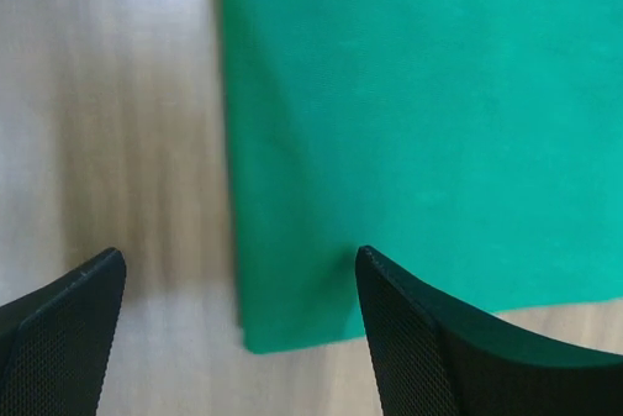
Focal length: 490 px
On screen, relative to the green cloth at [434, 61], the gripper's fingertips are lower.
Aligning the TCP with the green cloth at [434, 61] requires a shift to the right.
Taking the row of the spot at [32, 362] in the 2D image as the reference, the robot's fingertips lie above it.
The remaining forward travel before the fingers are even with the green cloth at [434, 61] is 2.2 inches.
